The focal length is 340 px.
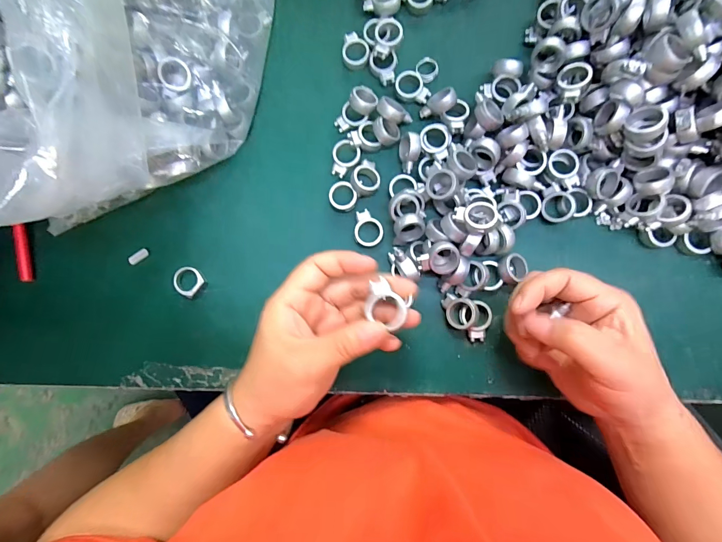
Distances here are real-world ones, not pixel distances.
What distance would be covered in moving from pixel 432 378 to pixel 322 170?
215 mm

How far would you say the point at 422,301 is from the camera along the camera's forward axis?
0.302 meters

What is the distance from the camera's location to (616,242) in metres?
0.297

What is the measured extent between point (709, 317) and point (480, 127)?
10.02 inches

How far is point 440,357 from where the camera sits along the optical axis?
11.69 inches

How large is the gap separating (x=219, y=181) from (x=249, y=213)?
1.72 inches

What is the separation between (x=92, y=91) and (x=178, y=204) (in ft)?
0.389

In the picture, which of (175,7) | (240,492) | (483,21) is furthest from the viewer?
(483,21)

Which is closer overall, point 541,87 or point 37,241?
point 541,87

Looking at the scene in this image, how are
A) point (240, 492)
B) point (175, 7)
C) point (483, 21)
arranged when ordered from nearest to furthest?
point (240, 492)
point (175, 7)
point (483, 21)

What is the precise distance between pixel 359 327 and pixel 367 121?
198 mm

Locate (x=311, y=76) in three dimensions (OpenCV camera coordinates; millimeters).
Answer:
(-48, -190, 328)

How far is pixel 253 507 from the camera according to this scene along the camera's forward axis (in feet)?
0.601

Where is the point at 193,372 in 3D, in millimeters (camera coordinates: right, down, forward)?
(-155, 94, 311)

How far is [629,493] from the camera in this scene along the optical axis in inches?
9.49

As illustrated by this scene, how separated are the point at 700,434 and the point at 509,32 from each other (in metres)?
0.353

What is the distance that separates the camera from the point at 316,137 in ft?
1.056

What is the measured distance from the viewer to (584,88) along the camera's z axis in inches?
10.91

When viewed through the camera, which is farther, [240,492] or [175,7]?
[175,7]

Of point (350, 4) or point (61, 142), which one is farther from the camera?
point (350, 4)

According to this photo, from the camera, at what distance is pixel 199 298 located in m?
0.315

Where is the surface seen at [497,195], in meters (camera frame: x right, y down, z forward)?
(0.120, -0.066, 0.297)

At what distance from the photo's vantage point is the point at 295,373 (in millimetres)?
196
